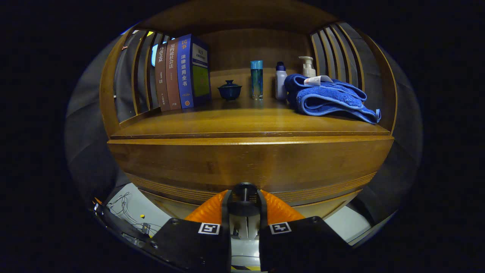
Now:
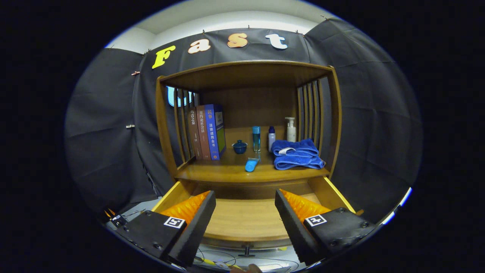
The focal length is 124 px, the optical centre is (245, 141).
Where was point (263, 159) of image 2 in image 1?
[270, 105]
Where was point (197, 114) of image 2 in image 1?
[167, 49]
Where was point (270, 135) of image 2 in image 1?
[279, 72]
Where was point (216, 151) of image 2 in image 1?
[189, 92]
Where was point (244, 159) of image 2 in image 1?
[238, 106]
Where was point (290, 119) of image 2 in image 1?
[307, 58]
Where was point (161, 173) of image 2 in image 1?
hidden
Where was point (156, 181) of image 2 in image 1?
hidden
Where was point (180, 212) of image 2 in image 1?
on the gripper
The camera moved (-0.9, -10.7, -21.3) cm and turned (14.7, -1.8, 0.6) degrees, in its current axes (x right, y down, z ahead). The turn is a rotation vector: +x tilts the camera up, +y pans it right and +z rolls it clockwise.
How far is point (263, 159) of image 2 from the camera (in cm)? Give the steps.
In image 1: (270, 105)
Lens distortion: too large to triangulate
Depth by eye ≈ 48.6 cm
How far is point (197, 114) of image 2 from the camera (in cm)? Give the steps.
In image 1: (167, 49)
Lens distortion: too large to triangulate
Depth by eye ≈ 47.3 cm
